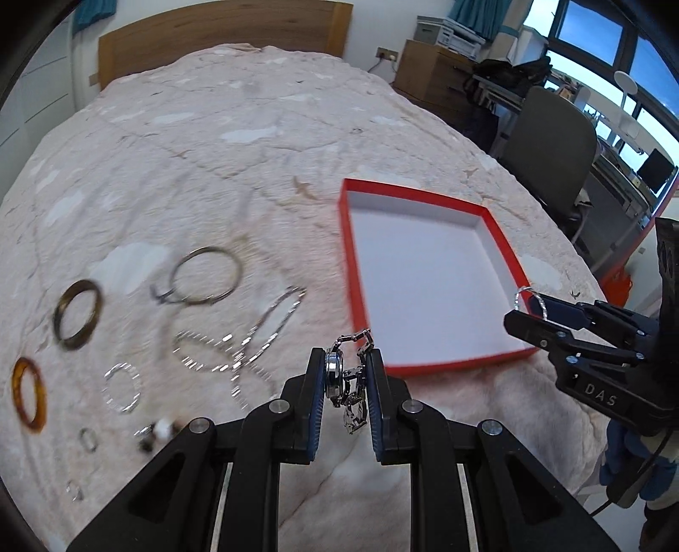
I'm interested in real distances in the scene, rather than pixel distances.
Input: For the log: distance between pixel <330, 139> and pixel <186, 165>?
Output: 0.261 meters
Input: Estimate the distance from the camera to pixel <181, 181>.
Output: 0.285 meters
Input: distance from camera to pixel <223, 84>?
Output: 0.621 meters
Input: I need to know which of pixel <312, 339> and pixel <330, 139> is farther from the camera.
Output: pixel <330, 139>
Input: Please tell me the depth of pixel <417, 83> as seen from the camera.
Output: 1.258 meters
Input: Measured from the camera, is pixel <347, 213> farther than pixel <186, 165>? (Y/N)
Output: N
